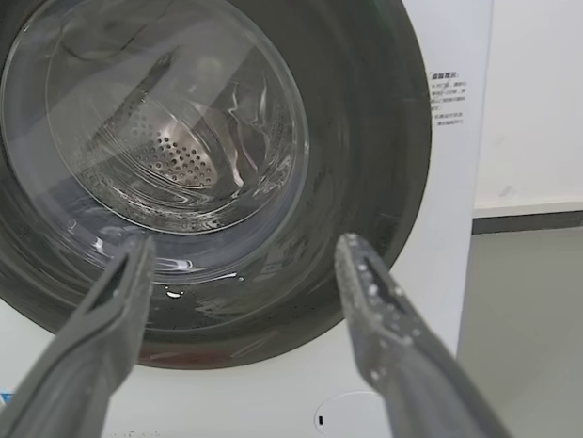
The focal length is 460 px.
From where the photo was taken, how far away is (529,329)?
87.1cm

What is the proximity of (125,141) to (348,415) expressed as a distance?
442 millimetres

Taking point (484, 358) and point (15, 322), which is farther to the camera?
point (484, 358)

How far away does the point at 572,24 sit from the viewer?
92.1 centimetres

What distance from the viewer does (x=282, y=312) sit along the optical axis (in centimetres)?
47.3

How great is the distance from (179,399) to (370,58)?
48.4 cm

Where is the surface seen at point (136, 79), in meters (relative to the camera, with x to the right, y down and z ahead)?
(-0.150, -0.136, 0.435)

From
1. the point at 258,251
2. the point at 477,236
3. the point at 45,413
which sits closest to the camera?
the point at 45,413

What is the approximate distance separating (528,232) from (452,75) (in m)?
0.881

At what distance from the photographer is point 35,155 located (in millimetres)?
449

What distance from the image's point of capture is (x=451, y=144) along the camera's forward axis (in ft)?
1.431

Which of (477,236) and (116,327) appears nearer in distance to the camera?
(116,327)

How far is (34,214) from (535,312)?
870 millimetres

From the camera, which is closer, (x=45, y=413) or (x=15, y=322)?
(x=45, y=413)

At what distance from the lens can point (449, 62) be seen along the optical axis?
40.4 centimetres

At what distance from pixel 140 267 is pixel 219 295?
39.2cm

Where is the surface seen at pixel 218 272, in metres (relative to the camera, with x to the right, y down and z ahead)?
(-0.078, 0.056, 0.485)

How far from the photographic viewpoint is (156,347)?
0.495 m

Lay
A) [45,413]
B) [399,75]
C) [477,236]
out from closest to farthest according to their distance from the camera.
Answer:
[45,413] → [399,75] → [477,236]

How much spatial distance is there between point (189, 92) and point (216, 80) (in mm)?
31

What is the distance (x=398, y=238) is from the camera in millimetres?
421

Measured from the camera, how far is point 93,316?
0.084 metres

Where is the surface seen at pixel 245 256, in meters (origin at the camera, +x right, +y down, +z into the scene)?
(-0.049, 0.039, 0.479)
